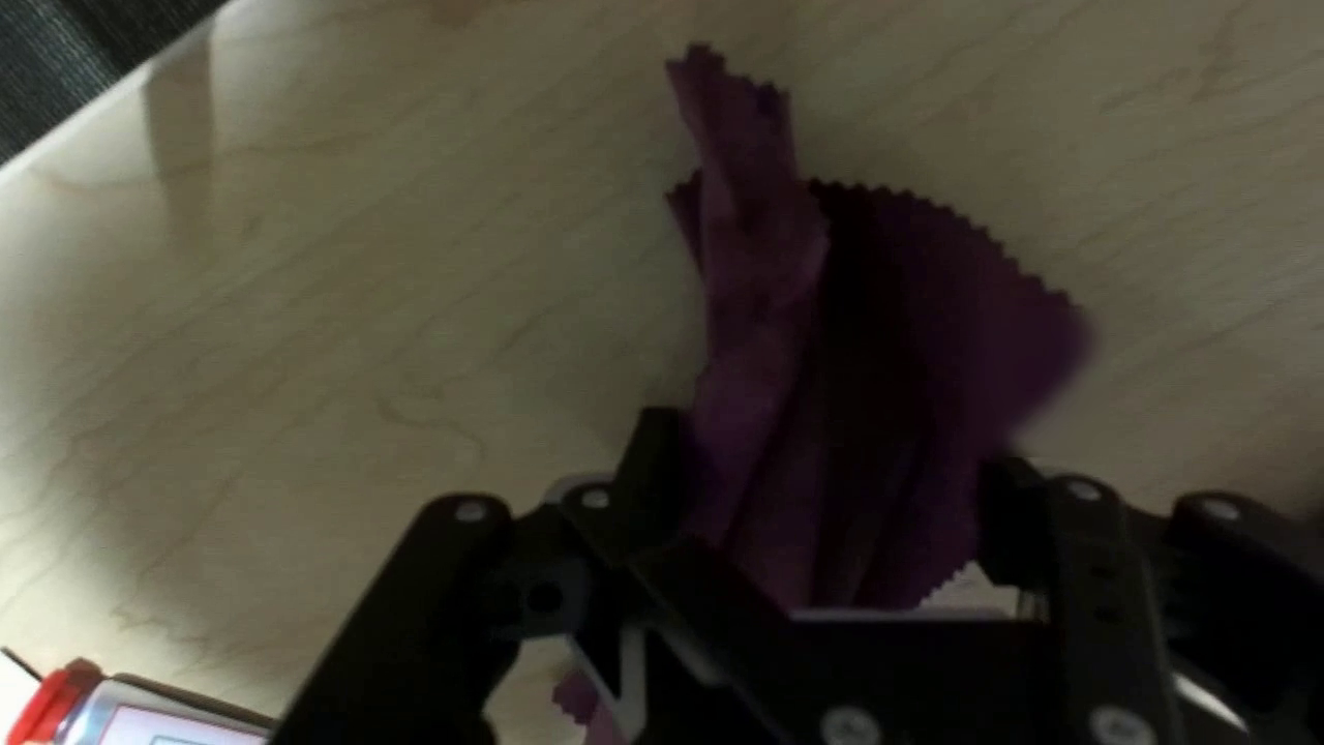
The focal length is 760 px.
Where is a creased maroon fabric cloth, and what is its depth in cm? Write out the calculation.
Position in the image: (894, 345)
Edges: (691, 497), (902, 192)
Apparent size = sqrt((902 - 691)**2 + (497 - 192)**2) = 371 px
True size ~ 7.2 cm
Depth = focal length * true size / apparent size = 760 * 7.2 / 371 = 14.7 cm
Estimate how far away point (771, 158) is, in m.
0.14
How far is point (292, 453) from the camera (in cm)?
16.1
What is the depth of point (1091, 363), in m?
0.16
